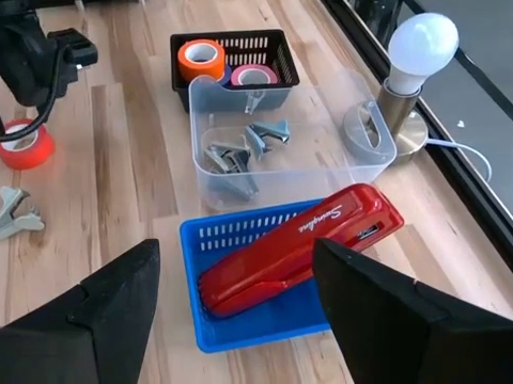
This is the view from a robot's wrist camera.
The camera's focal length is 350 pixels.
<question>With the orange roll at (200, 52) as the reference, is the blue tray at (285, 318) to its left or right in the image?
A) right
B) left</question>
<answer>A</answer>
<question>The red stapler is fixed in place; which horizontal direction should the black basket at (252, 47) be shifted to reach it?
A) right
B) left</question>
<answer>A</answer>
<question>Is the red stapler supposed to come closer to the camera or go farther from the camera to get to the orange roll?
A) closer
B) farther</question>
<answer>B</answer>
